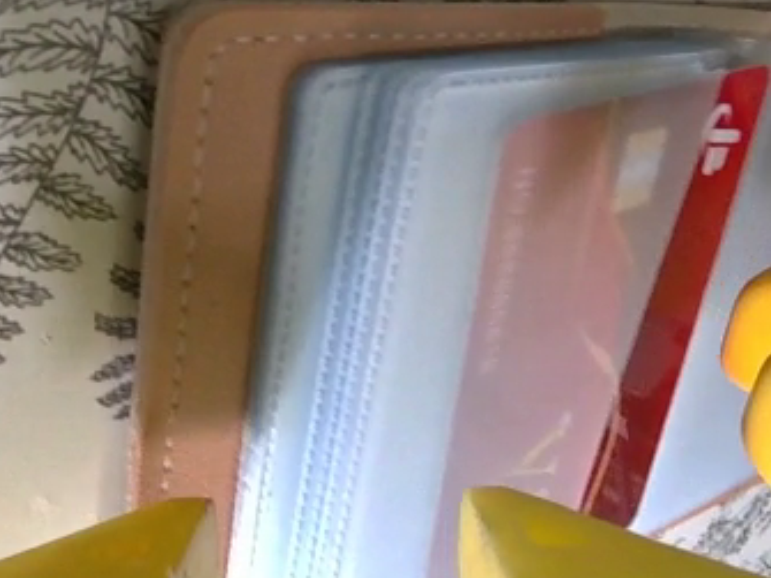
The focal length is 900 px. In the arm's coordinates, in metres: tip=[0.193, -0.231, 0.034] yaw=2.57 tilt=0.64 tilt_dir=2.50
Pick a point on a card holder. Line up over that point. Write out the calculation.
Card holder: pixel (199, 323)
Going straight down, the gripper lands at: (286, 481)
Gap right in the image: about -0.007 m
Gap up in the image: about 0.022 m
Image right, in the arm's axes = (cos(yaw), sin(yaw)) = (cos(2.57), sin(2.57)) = (-0.841, 0.541)
Image up, in the arm's axes = (-sin(yaw), cos(yaw)) = (-0.541, -0.841)
Move = gap right * image right + gap up * image up = -0.007 * (-0.841, 0.541) + 0.022 * (-0.541, -0.841) = (-0.006, -0.022) m
Target = tip + move = (0.193, -0.231) + (-0.006, -0.022) = (0.187, -0.253) m
Length of the move = sqrt((-0.006)^2 + (-0.022)^2) = 0.023 m
Lined up to begin with (within 0.02 m)? 0.023 >= 0.02, so no
